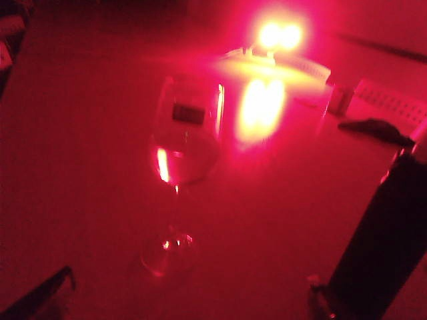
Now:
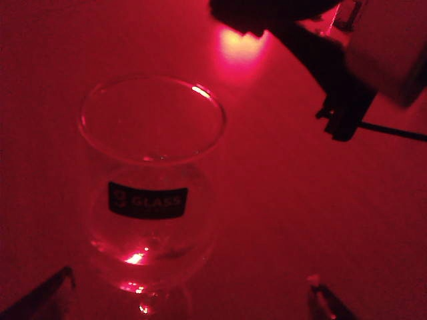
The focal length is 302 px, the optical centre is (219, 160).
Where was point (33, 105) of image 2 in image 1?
[100, 140]
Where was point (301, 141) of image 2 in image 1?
[293, 178]
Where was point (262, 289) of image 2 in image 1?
[253, 256]
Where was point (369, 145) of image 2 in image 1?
[349, 186]
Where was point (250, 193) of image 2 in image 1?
[250, 203]
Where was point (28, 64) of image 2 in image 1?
[98, 117]
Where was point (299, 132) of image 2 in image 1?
[292, 172]
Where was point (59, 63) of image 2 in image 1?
[119, 118]
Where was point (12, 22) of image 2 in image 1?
[88, 93]
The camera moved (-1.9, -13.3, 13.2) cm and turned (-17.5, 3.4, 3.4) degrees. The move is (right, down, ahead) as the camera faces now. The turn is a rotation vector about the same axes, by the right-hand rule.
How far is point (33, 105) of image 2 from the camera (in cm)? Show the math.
In image 1: (100, 140)
Lens distortion: small
Corrected for the turn = (100, 140) rotated by (17.5, -3.4, -3.4) degrees = (66, 49)
Shift in y = 49 - 105 = -56 px
Pixels from centre = 49 - 160 = -111 px
Depth = (focal length * move down - pixels from centre * move ahead) / shift = (302 * (-13.3) - (-111) * 13.2) / (-56) = (-4016.6 - (-1465.2)) / (-56) = -2551.4 / (-56) = 45.6 cm
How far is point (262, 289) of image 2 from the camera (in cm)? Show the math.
In image 1: (253, 256)
Lens distortion: small
Corrected for the turn = (253, 256) rotated by (17.5, -3.4, -3.4) degrees = (236, 159)
Shift in y = 159 - 289 = -130 px
Pixels from centre = 159 - 160 = -1 px
Depth = (focal length * move down - pixels from centre * move ahead) / shift = (302 * (-13.3) - (-1) * 13.2) / (-130) = (-4016.6 - (-13.2)) / (-130) = -4003.4 / (-130) = 30.8 cm
